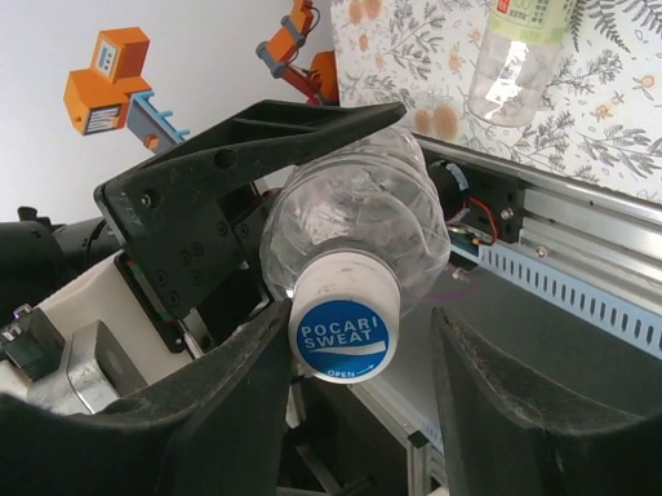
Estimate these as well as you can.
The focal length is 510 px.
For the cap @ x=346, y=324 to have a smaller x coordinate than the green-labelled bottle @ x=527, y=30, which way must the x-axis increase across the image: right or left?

right

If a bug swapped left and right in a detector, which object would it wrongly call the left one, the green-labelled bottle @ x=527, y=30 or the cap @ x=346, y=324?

the green-labelled bottle

